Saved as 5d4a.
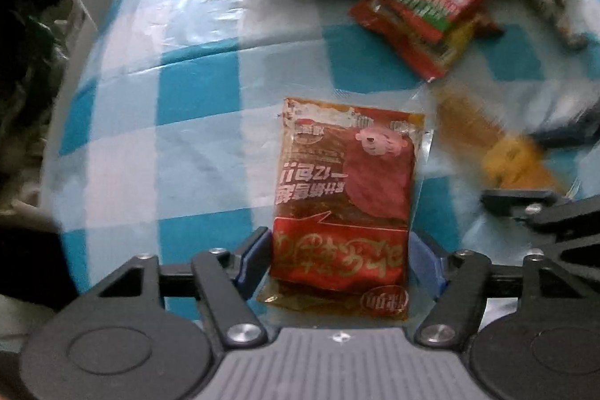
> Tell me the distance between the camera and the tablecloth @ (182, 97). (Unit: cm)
18.6 centimeters
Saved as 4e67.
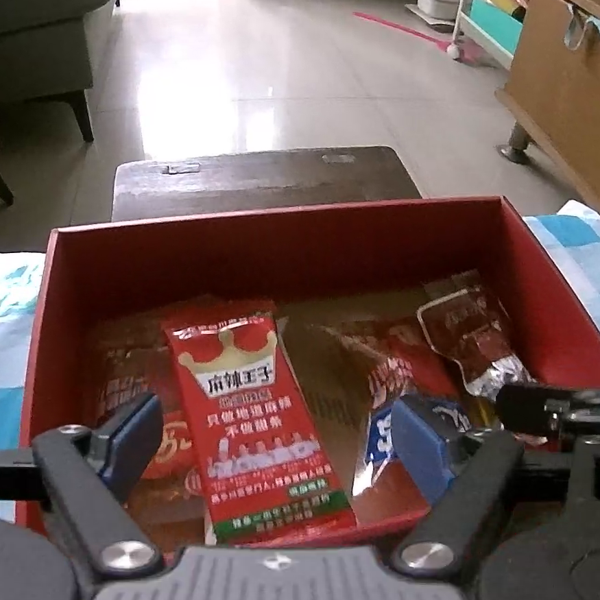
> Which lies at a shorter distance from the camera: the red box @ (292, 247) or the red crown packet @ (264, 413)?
the red crown packet
